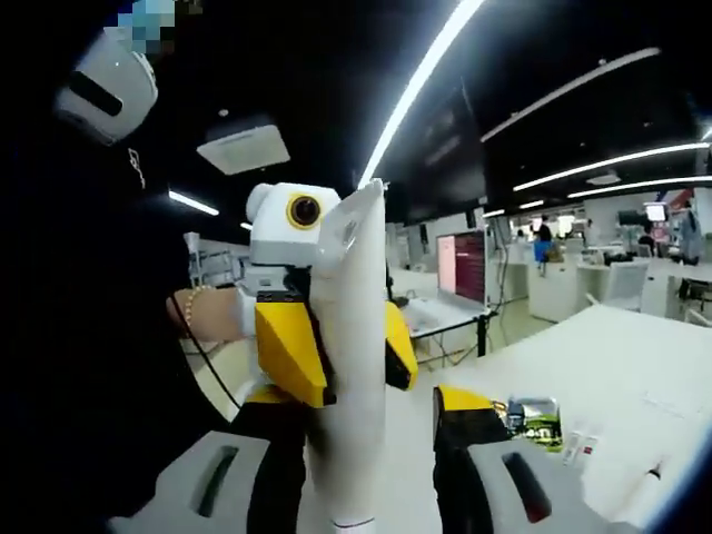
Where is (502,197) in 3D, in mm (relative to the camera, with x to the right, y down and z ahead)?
(3217, -1934, 4803)

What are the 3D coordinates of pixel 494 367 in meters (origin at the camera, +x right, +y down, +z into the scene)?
(0.343, 0.248, 0.544)

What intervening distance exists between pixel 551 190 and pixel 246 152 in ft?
20.350

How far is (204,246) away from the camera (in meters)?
4.590

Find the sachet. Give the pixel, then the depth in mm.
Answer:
(536,421), 292 mm

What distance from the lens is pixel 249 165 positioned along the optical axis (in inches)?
102.69

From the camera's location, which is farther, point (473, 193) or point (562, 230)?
point (562, 230)

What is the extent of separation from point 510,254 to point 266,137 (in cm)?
366.1

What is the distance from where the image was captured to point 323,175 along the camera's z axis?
3892 mm

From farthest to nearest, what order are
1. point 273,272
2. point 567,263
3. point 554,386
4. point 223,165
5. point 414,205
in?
1. point 223,165
2. point 567,263
3. point 414,205
4. point 554,386
5. point 273,272

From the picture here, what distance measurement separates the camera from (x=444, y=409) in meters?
0.079

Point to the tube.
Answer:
[354, 356]

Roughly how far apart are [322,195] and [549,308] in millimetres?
3076

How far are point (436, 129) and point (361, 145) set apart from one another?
2858mm

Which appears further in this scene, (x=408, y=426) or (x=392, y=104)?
(x=392, y=104)

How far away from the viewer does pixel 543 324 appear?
2283 millimetres

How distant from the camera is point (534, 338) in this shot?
63.5cm

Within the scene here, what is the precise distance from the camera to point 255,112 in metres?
1.820

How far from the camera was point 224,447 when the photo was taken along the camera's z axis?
0.157ft
